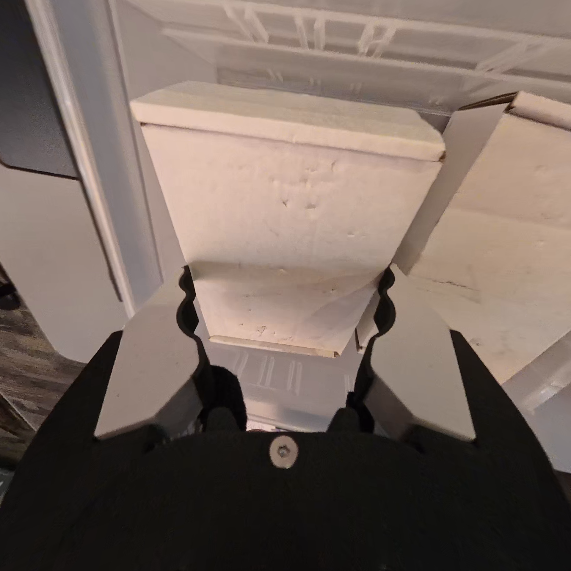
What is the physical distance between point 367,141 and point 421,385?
78 mm

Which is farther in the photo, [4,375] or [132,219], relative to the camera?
[4,375]

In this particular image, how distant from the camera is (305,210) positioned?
0.10 meters

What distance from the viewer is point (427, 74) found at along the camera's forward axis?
13.5 cm

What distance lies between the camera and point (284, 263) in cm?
12.2

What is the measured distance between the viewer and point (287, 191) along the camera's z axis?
0.317 ft

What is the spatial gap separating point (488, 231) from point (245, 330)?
0.15 metres

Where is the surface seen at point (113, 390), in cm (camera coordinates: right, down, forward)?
(-4.7, 2.8, 6.5)

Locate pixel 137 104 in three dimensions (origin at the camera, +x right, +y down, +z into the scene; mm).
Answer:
(-49, -60, 79)

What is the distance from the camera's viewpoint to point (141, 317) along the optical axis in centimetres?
9.0

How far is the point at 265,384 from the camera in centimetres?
31.4

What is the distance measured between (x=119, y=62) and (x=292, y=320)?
20.0 centimetres

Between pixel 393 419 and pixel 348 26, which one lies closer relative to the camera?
pixel 393 419

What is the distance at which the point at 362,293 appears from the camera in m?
0.13

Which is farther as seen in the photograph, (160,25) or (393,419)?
(160,25)

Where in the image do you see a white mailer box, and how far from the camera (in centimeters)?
(293, 200), 10.0 centimeters

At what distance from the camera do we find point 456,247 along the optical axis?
0.13m

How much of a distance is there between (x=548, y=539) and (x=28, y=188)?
0.35m

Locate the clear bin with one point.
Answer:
[309,46]
